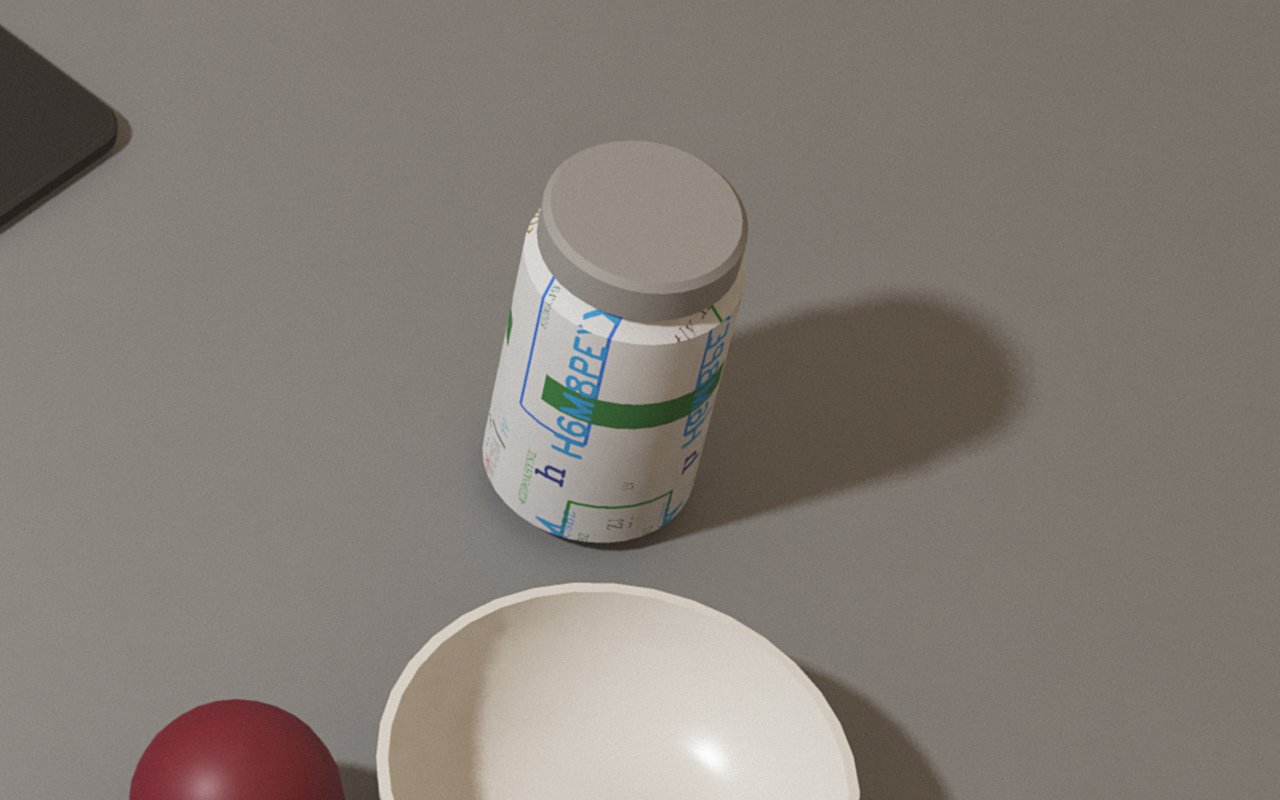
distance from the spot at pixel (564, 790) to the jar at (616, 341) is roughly 0.12 m
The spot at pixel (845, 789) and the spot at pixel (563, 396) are 0.14 m apart.
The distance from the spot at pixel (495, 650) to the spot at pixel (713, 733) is 0.06 m.
